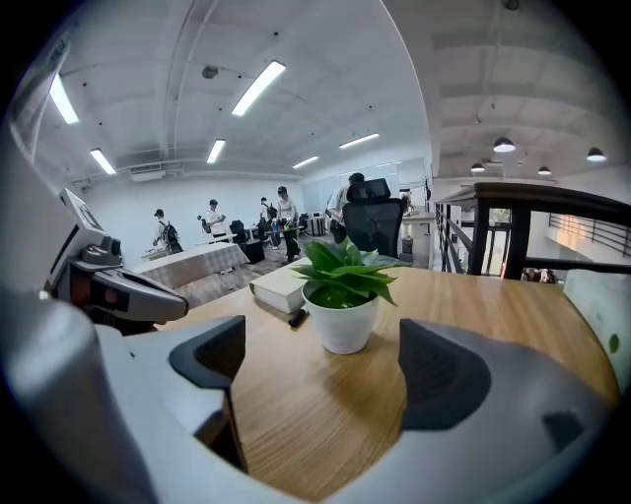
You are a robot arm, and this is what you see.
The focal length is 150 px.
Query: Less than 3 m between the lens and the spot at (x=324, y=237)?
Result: No.
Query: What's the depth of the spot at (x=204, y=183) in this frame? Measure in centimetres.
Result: 405.8 cm.
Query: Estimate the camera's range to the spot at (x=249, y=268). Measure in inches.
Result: 122.7 in.
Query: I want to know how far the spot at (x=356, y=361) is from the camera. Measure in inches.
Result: 6.7 in.
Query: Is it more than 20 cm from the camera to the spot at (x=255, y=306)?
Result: Yes.
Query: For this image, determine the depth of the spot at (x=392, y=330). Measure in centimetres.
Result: 21.6 cm.
